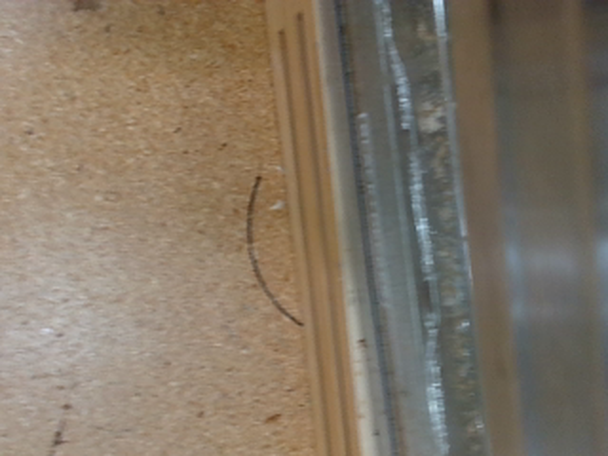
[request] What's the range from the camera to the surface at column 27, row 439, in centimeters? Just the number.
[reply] 24.9
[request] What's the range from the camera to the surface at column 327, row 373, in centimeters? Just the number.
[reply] 26.1
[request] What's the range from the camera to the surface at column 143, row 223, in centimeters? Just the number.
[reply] 26.0
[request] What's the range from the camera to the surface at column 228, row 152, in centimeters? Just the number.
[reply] 27.1
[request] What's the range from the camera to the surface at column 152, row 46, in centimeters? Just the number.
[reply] 25.8
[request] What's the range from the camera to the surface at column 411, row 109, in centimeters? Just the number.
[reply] 20.2
